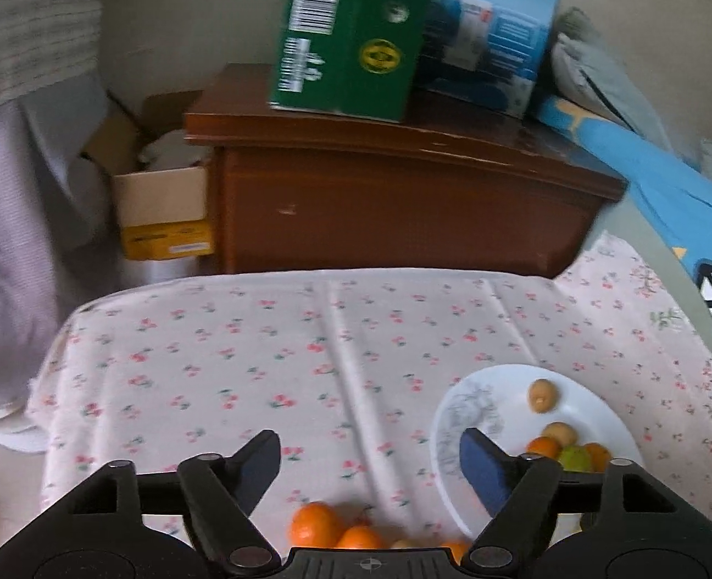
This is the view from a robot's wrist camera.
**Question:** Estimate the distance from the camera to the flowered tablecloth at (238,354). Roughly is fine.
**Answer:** ~32 centimetres

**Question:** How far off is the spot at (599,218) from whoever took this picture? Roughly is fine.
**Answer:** ~46 centimetres

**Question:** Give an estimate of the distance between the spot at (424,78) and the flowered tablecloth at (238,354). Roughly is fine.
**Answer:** ~47 centimetres

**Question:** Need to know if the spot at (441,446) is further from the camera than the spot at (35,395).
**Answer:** no

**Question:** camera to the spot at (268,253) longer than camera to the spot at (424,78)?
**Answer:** no

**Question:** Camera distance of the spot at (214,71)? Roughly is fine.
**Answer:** ~63 centimetres

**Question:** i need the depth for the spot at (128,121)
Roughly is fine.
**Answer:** ~59 centimetres

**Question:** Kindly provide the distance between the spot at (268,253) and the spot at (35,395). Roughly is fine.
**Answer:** ~29 centimetres

